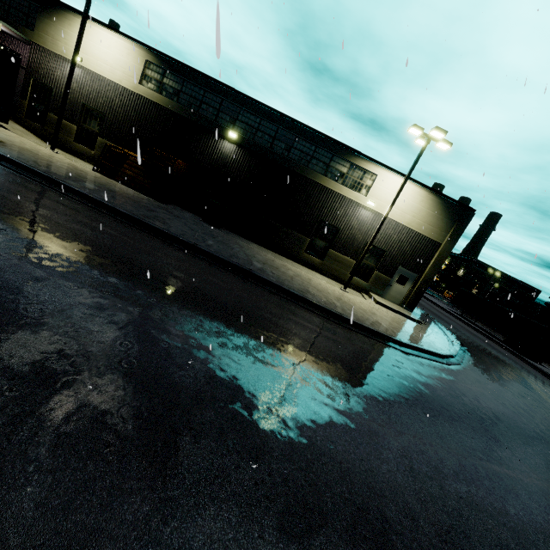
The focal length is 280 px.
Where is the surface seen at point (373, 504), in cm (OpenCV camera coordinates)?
(136, 317, 379)

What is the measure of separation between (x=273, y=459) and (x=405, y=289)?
18057mm

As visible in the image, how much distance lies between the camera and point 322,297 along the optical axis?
12344 millimetres

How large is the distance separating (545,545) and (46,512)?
7341 mm

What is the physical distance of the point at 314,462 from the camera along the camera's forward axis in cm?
399

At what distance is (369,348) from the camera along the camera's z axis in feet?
32.2

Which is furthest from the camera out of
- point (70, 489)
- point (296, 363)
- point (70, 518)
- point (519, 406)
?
point (519, 406)

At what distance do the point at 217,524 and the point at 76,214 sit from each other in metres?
9.50

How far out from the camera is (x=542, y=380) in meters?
21.0

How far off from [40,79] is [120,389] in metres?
23.5

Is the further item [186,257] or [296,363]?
[186,257]

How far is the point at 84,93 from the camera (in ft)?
57.5

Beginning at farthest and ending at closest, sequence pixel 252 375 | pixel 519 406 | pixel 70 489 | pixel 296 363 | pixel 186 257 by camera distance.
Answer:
1. pixel 519 406
2. pixel 186 257
3. pixel 296 363
4. pixel 252 375
5. pixel 70 489

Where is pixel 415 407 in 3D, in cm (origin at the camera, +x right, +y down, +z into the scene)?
(365, 345, 714)

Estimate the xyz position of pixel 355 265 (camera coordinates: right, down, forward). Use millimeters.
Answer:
(5574, -686, 19078)

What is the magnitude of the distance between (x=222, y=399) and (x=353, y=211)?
16301mm

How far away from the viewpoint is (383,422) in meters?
5.82

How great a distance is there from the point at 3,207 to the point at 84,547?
8.20 meters

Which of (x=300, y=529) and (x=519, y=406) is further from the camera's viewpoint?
(x=519, y=406)

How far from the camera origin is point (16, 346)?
353 cm

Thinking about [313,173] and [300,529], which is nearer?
[300,529]

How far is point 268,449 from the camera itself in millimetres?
3826

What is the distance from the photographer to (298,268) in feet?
57.6
